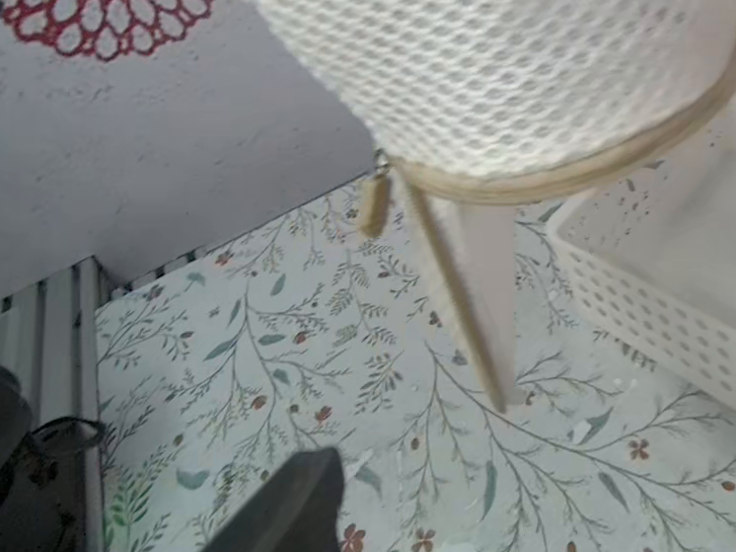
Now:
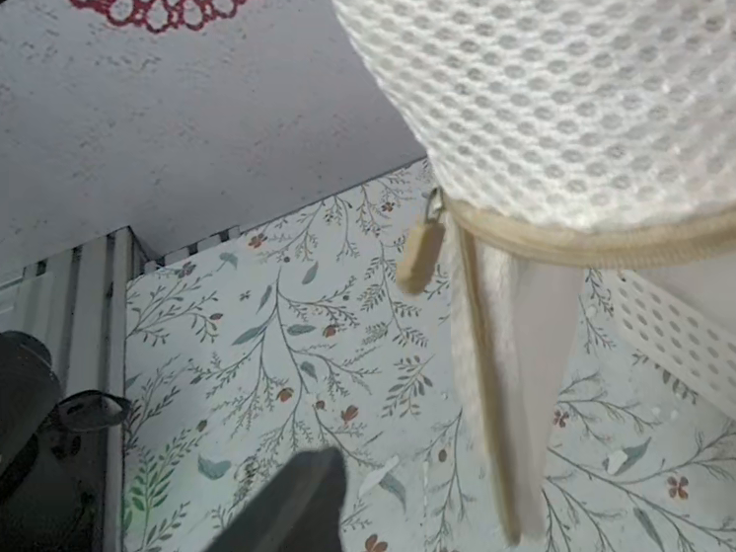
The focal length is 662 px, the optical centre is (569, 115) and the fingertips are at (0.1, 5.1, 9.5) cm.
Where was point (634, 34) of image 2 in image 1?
[503, 24]
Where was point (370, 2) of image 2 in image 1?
[295, 15]
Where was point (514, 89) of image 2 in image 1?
[420, 72]
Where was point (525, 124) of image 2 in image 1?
[433, 98]
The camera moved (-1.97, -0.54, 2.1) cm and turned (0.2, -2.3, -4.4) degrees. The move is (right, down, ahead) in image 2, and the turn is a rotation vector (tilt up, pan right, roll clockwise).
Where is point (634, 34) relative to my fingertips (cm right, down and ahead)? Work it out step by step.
Same point in image 1: (503, 24)
Lens distortion: small
Corrected for the turn = (503, 24) rotated by (-0.2, 2.3, 4.4) degrees = (537, 23)
Shift in x = 537 - 634 = -97 px
Pixels from centre = 537 - 569 = -32 px
Depth = (focal length · move right - pixels from centre · move ahead) / shift = (662 · (-1.97) - (-32) · 2.1) / (-97) = (-1304.14 - (-67.2)) / (-97) = -1236.94 / (-97) = 12.8 cm
Right of the camera = (x - centre x) · depth / focal length = (634 - 569) · 12.8 / 662 = 1.3 cm
Down from the camera = (y - centre y) · depth / focal length = (34 - 115) · 12.8 / 662 = -1.6 cm
Offset = (right, down, depth) - fingertips = (1.3, -1.6, 12.8) - (0.1, 5.1, 9.5) = (1.2, -6.7, 3.3) cm
If I closed now, would that point be between the fingertips? no
